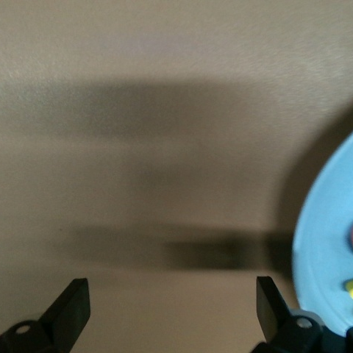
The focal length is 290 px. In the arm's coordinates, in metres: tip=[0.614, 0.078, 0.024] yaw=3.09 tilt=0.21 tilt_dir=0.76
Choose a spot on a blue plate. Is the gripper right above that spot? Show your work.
Blue plate: pixel (337, 220)
Spot straight below the gripper: (181, 256)
Gap right in the picture ≈ 0.094 m
Gap up in the picture ≈ 0.032 m
Picture right, in the arm's axes = (cos(yaw), sin(yaw)) = (cos(3.09), sin(3.09)) = (-0.999, 0.052)
Picture up, in the arm's axes = (-sin(yaw), cos(yaw)) = (-0.052, -0.999)
Move = gap right * picture right + gap up * picture up = 0.094 * (-0.999, 0.052) + 0.032 * (-0.052, -0.999) = (-0.096, -0.027) m
New position = tip + move = (0.614, 0.078) + (-0.096, -0.027) = (0.518, 0.051) m
Length of the move = sqrt((-0.096)^2 + (-0.027)^2) = 0.100 m
Lined up (within 0.02 m)? 0.100 >= 0.02, so no
